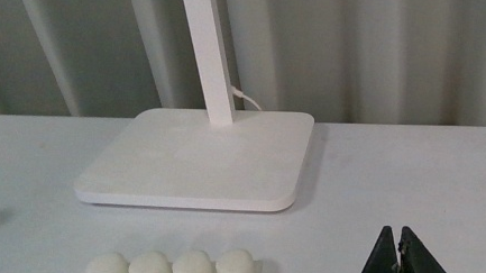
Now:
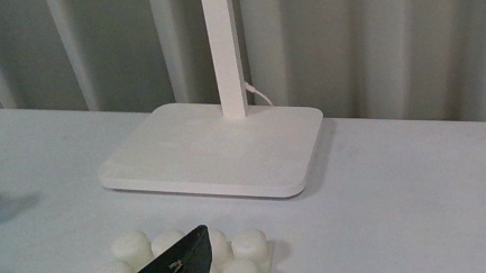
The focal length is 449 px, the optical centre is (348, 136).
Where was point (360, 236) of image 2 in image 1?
[354, 254]
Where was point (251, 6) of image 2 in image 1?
[238, 6]
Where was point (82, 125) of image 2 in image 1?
[61, 132]
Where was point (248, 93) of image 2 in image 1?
[236, 98]
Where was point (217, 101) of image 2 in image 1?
[202, 106]
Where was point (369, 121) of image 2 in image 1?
[363, 127]
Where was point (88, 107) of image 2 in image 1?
[68, 111]
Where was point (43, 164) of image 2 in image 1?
[17, 176]
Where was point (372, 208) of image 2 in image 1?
[366, 222]
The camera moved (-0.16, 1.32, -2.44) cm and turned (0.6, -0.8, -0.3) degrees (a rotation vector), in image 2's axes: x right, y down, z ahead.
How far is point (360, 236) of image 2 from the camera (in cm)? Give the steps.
Same point in image 1: (354, 254)
Lens distortion: small
Without the rotation = (354, 254) rotated by (-0.6, 0.8, 0.3) degrees = (360, 259)
Disparity in y = 259 - 236 = 23 px
Pixels from centre = 259 - 136 = 123 px
Depth = (focal length * move down - pixels from centre * move ahead) / disparity = (449 * 1.32 - 123 * (-2.44)) / 23 = (592.68 - (-300.12)) / 23 = 892.8 / 23 = 38.8 cm
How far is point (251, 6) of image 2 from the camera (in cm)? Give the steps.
Same point in image 1: (238, 6)
Lens distortion: small
Without the rotation = (238, 6) rotated by (-0.6, 0.8, 0.3) degrees = (246, 11)
Disparity in x = 246 - 251 = -5 px, too small to triangulate
Estimated depth: about 53.5 cm
